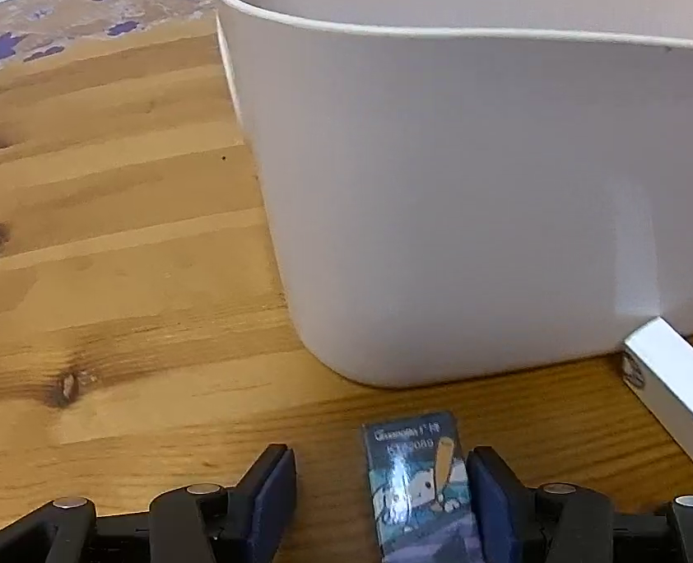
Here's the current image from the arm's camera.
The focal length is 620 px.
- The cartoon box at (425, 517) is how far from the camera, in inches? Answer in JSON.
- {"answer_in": 5.0}
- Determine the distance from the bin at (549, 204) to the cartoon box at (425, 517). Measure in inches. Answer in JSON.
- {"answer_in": 2.8}
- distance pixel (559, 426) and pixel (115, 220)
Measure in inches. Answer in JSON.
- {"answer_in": 7.6}
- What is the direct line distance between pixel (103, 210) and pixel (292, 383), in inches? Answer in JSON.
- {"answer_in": 5.0}
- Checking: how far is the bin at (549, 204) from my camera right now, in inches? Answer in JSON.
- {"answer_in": 4.8}
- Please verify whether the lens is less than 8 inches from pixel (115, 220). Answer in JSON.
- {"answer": false}
